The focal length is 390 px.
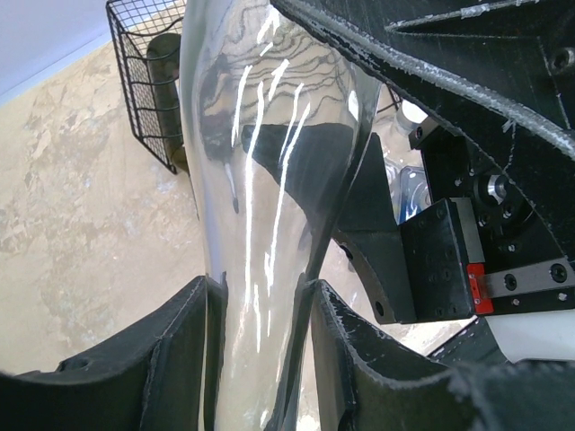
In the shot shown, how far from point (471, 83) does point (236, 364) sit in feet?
0.364

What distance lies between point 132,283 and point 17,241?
0.196 m

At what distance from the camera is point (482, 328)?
0.533 m

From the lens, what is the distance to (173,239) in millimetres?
575

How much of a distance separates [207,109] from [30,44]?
65.7 centimetres

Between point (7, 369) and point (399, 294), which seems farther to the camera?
point (7, 369)

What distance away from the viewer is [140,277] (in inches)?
22.18

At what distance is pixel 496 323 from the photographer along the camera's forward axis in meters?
0.151

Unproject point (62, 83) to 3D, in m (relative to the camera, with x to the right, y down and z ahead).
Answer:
(-0.379, -0.221, 0.641)

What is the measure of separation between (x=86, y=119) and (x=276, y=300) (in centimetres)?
61.3

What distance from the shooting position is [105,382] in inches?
2.08

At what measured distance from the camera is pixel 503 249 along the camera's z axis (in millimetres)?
147

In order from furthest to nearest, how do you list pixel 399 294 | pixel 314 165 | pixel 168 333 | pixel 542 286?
pixel 399 294, pixel 314 165, pixel 542 286, pixel 168 333

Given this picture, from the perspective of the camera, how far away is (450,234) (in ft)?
0.510

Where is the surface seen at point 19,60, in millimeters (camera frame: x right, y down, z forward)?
(-442, -255, 624)

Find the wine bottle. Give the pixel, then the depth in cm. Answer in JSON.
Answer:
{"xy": [272, 135], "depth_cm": 14.1}

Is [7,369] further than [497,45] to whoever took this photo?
Yes

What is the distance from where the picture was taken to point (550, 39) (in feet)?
0.316
